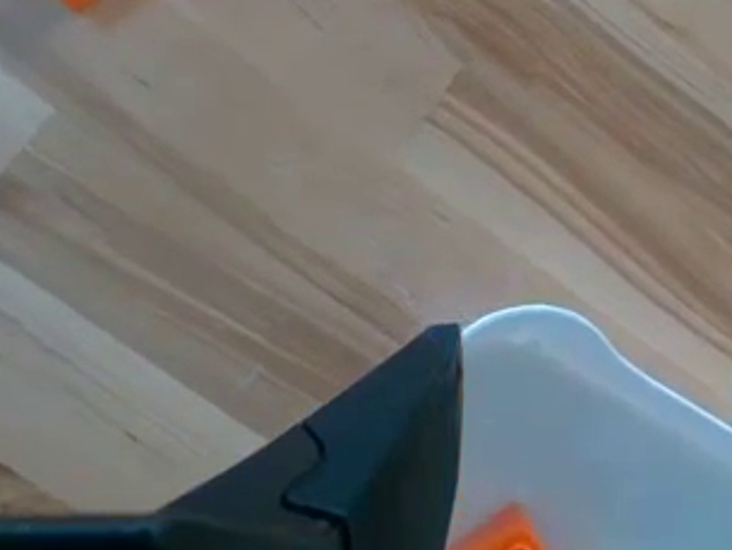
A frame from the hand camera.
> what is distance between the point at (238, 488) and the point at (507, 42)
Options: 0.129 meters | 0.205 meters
0.205 meters
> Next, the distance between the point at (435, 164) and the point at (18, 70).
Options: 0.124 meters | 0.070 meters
0.124 meters
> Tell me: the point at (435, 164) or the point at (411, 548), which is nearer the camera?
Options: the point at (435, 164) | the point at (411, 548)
the point at (411, 548)
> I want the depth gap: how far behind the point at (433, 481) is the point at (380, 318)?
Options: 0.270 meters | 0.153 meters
0.153 meters
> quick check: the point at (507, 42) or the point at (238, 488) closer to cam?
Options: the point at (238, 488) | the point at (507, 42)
the point at (238, 488)
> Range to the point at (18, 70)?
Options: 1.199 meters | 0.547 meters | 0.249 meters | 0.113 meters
0.249 meters
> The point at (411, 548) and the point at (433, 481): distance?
0.009 meters
